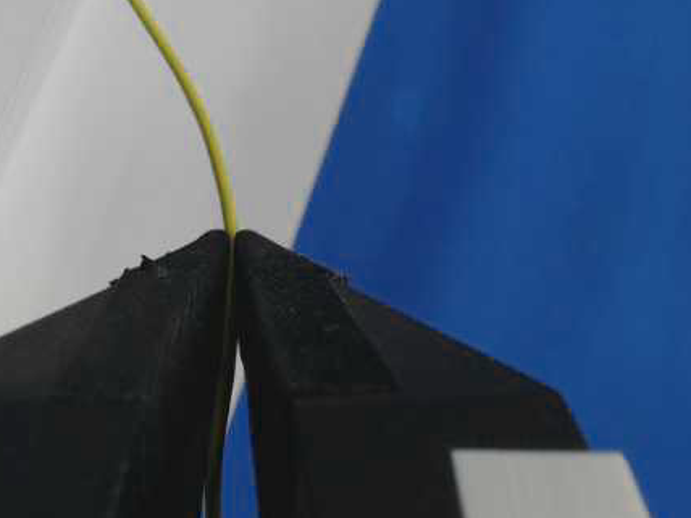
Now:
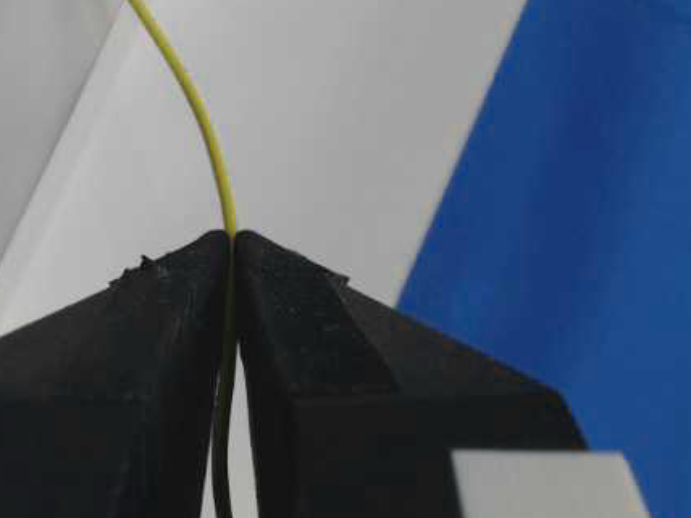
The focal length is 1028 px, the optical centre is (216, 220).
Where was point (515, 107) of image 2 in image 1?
out of view
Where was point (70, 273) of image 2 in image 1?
[93, 58]
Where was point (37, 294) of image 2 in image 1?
[68, 73]
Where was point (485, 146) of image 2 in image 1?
out of view
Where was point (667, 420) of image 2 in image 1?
[568, 207]
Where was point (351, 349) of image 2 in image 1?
on the gripper
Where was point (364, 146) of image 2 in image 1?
out of view
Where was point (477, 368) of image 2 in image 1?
on the gripper
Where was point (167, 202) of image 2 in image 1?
[164, 6]
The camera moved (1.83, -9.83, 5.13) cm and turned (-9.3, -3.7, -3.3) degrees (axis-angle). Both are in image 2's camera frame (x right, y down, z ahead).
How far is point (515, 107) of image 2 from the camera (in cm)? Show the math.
Same point in image 1: out of view, so can't triangulate
Estimated depth: about 24.0 cm
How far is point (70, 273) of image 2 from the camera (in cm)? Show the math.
Same point in image 1: (93, 58)
Lens distortion: small
Corrected for the turn = (93, 58) rotated by (9.3, 3.7, 3.3) degrees = (171, -123)
Shift in y = -123 - 273 = -396 px
Pixels from centre = -123 - 220 = -343 px
Depth = (focal length * move down - pixels from centre * move ahead) / shift = (1028 * (-9.83) - (-343) * 5.13) / (-396) = (-10105.24 - (-1759.59)) / (-396) = -8345.65 / (-396) = 21.1 cm
